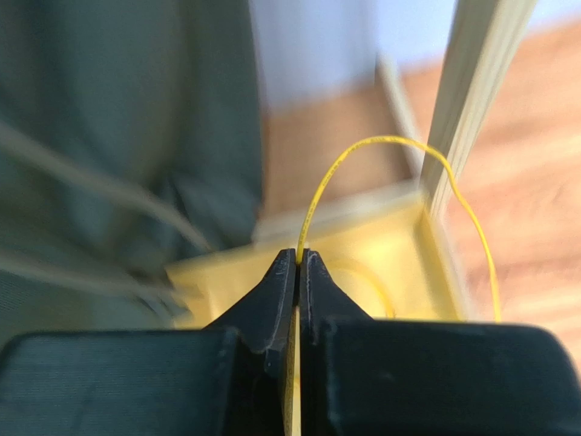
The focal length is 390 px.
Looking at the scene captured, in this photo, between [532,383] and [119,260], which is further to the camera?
[119,260]

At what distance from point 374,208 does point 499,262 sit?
0.360 ft

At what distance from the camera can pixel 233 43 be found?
0.215 metres

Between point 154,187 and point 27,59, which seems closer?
point 27,59

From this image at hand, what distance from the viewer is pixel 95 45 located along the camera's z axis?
0.136 metres

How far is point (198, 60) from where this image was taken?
200mm

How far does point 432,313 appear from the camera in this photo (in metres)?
0.287

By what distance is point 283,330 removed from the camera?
0.079m

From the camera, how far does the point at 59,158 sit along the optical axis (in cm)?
13.0

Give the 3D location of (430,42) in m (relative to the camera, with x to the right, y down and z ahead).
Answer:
(0.120, -0.150, 0.330)

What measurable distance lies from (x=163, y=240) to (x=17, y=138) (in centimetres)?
10.3

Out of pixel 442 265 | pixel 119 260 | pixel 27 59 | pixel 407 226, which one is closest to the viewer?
pixel 27 59

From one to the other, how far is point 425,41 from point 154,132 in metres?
0.259

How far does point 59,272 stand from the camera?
13.9 centimetres

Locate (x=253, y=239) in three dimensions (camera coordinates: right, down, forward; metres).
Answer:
(-0.027, 0.016, 0.287)

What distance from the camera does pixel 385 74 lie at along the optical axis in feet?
1.104

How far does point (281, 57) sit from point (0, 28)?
23.3 cm

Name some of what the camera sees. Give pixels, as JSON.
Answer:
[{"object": "thin yellow cable", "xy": [387, 140]}]
